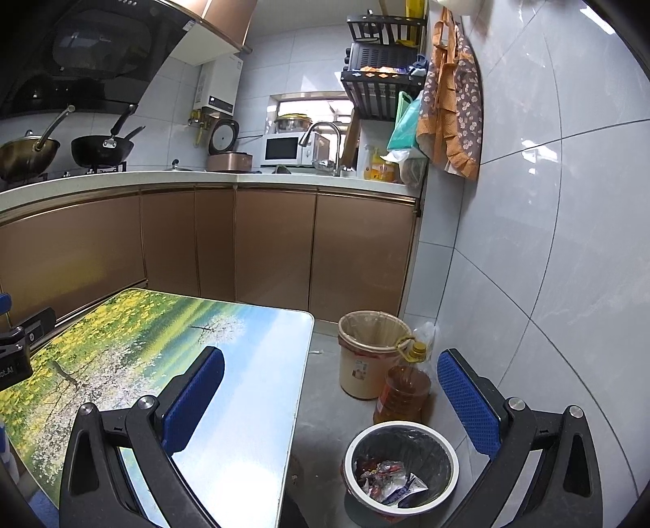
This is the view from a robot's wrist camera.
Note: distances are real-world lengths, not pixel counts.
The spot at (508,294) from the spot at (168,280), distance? It's about 110.9 centimeters.
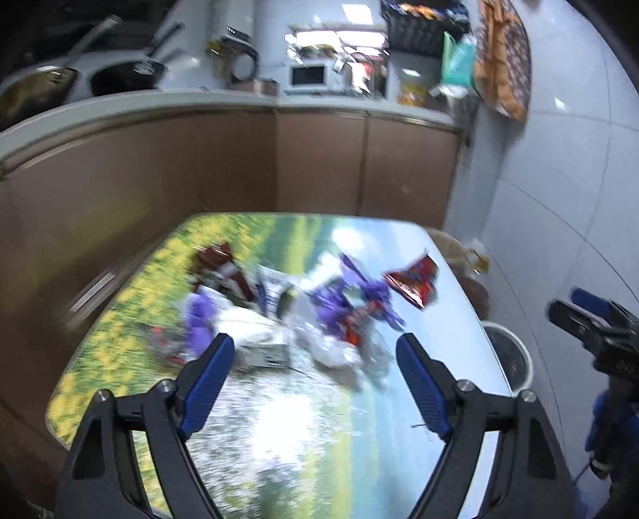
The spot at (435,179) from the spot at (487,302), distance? It's about 63.4 centimeters.
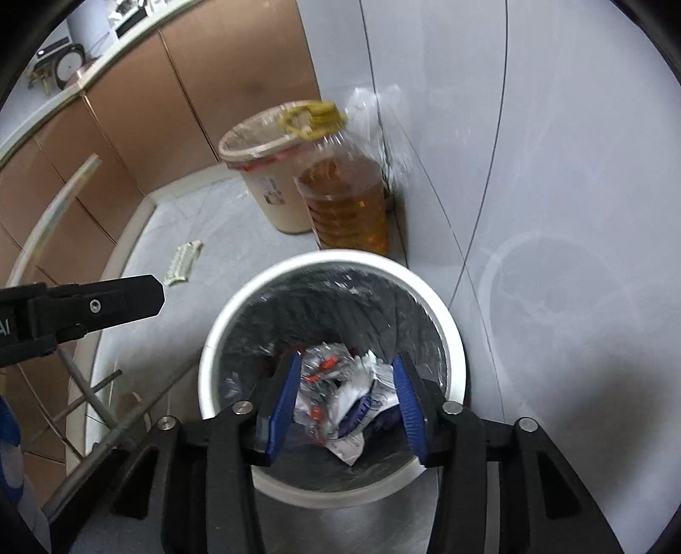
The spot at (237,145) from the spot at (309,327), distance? It's about 50.2 centimeters.
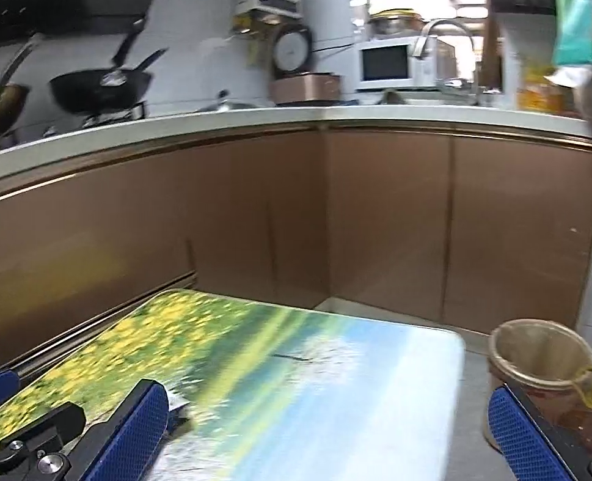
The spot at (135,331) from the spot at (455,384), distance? It's about 52.4 centimeters.
